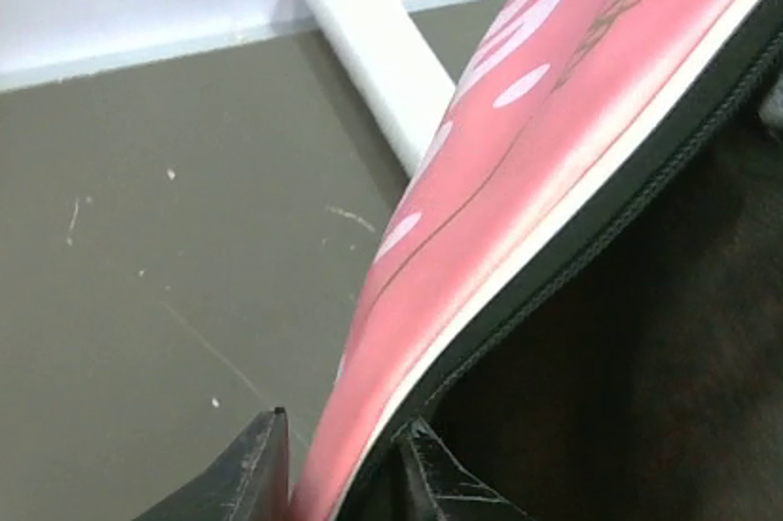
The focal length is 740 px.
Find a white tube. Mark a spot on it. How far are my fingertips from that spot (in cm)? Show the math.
Where the fingertips would meet: at (336, 428), depth ≈ 14.9 cm
White tube: at (383, 52), depth ≈ 58.4 cm
Forward = object depth - fingertip depth = 58.4 - 14.9 = 43.5 cm
Right of the fingertips ≈ 4.0 cm
Down from the fingertips ≈ -24.1 cm
Total distance = sqrt(forward^2 + right^2 + down^2) = sqrt(43.5^2 + 4.0^2 + (-24.1)^2) = 49.9 cm
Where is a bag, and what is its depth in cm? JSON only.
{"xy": [619, 131], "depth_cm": 11.2}
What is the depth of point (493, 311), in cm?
11.2
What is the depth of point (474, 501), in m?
0.096
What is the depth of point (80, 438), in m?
0.430
